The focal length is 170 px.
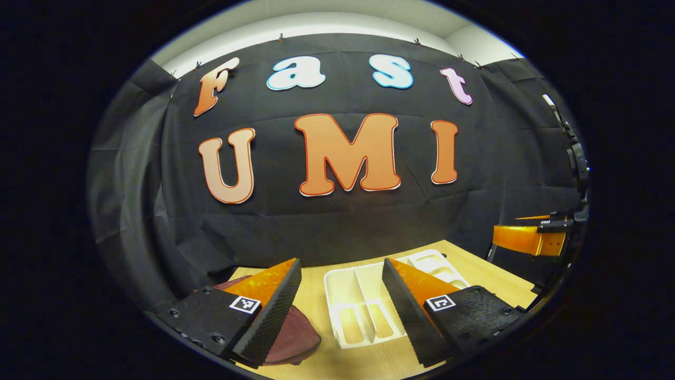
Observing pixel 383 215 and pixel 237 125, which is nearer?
pixel 237 125

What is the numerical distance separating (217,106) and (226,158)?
0.215 m

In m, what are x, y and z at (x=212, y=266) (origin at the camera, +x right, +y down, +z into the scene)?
(-0.484, 0.323, 0.469)

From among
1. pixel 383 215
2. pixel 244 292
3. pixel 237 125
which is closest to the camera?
pixel 244 292

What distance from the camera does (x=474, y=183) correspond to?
50.7 cm

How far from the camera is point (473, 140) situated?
470 mm

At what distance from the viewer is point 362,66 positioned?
0.398 meters

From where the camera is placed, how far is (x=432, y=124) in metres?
0.451

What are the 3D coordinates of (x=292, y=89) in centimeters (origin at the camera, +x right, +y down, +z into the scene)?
(-13.2, -35.6, 41.0)

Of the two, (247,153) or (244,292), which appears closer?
(244,292)

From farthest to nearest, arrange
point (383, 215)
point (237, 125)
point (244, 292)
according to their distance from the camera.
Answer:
point (383, 215)
point (237, 125)
point (244, 292)

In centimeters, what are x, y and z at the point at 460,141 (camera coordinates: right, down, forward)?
(45.4, -21.6, 46.9)

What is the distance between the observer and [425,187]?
0.519 meters

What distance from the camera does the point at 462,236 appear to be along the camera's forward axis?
60.4 centimetres

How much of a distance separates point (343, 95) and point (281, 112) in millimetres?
194

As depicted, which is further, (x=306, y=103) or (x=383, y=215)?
(x=383, y=215)

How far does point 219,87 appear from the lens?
0.365 m

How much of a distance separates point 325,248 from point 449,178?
1.683ft

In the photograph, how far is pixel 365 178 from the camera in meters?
0.489

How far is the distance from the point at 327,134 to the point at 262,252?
47.5 cm

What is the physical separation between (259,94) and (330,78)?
0.751ft

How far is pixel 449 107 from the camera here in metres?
0.442

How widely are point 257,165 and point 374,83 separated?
46.1cm
